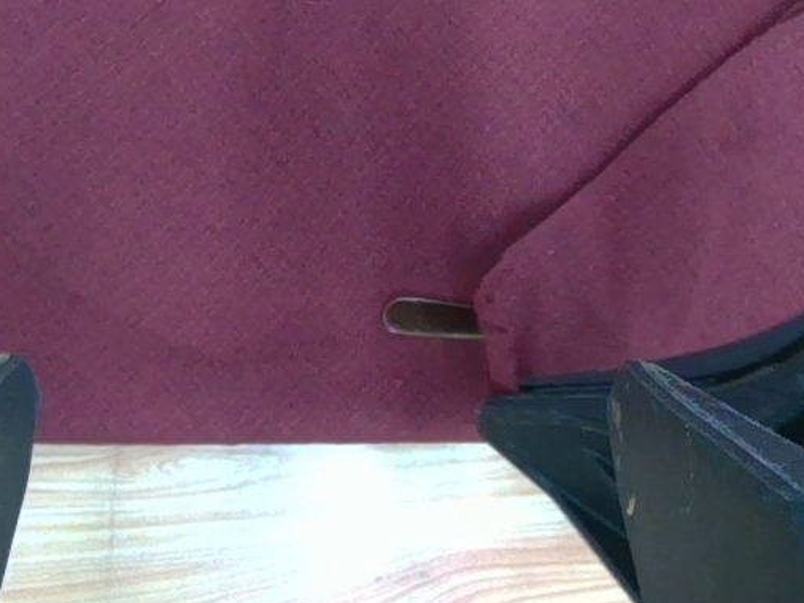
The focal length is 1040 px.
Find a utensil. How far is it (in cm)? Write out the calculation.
Position in the image: (432, 315)
Edges: (383, 314), (477, 322)
Size in the image = sqrt((477 - 383)**2 + (322 - 314)**2) = 94 px
Real size ~ 3.1 cm
Distance = focal length * real size / size in the image = 1040 * 3.1 / 94 = 34.3 cm
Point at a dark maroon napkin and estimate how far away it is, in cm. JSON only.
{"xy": [369, 27], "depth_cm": 31.5}
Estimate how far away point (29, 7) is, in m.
0.286
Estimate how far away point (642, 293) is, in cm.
34.8
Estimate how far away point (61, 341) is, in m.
0.293
